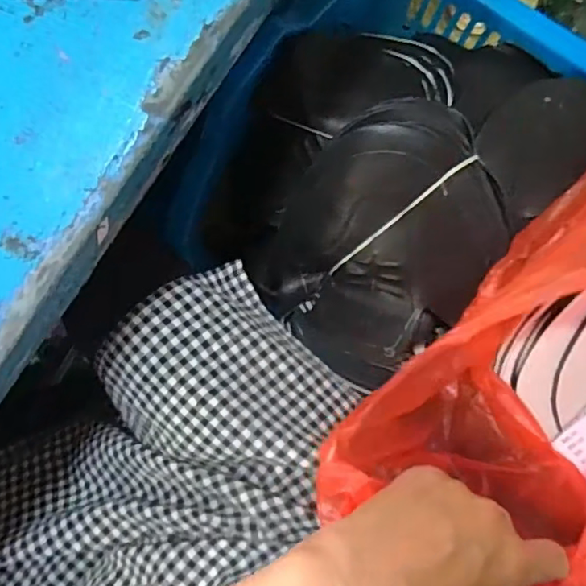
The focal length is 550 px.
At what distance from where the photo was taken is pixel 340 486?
30.0 cm

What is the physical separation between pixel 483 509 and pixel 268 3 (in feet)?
0.93

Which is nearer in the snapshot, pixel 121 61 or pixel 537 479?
pixel 121 61

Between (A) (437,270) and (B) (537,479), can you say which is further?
(A) (437,270)

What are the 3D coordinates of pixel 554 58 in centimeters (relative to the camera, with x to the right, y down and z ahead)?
(25.1, -22.6, 53.1)

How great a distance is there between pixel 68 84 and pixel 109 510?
294 millimetres

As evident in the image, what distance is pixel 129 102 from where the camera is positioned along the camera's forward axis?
0.27m

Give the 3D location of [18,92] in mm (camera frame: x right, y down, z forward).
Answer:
(-135, -99, 268)

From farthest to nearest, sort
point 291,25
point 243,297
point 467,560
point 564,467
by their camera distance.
point 291,25
point 243,297
point 564,467
point 467,560

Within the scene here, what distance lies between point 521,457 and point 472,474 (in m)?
0.04

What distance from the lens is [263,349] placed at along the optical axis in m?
0.41

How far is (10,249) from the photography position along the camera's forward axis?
26.5 centimetres

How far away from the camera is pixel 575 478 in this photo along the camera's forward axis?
0.37 meters

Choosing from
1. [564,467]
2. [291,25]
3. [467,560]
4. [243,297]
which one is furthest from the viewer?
[291,25]

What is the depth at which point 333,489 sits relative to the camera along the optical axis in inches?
11.81

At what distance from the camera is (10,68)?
268 millimetres

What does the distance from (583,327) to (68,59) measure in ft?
1.34

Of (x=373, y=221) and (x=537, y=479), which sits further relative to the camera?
(x=373, y=221)

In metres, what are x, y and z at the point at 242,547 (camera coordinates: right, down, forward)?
(-0.034, 0.169, 0.367)

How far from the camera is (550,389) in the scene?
446 millimetres

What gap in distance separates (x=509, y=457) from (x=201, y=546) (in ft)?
0.74

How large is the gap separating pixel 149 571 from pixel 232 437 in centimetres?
11.2

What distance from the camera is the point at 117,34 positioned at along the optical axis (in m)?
0.27
